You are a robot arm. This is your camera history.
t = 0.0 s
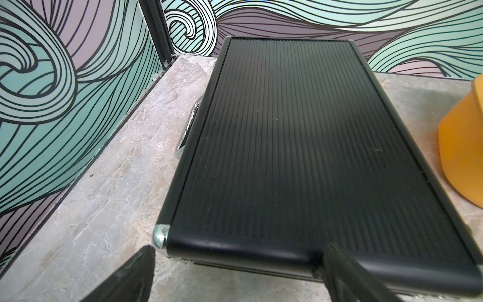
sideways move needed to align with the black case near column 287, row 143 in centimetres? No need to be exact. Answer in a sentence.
Relative to the jaws, the side-to-side position of the black case near column 287, row 143 is 4 cm to the right.
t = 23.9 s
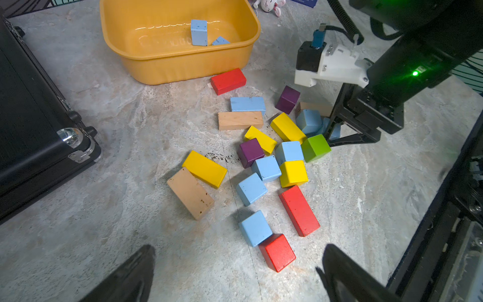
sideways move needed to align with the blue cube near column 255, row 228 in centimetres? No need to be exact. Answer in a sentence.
The side-to-side move that centers the gripper on the blue cube near column 255, row 228 is 2 cm to the right.
